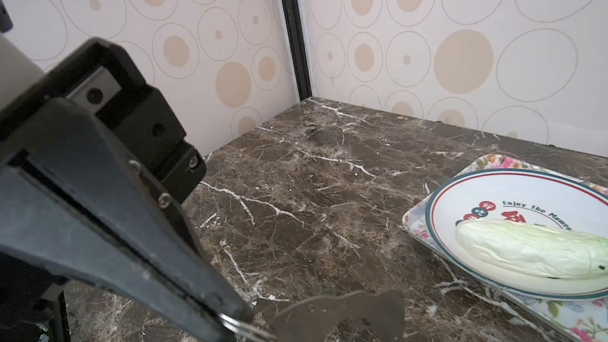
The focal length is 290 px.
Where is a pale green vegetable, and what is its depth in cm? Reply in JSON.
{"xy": [527, 248], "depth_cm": 28.2}
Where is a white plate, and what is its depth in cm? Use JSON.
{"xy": [527, 196], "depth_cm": 37.4}
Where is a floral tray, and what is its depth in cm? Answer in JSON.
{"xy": [578, 318], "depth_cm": 26.9}
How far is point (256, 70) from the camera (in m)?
0.780
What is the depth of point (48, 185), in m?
0.087
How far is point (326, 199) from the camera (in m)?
0.485
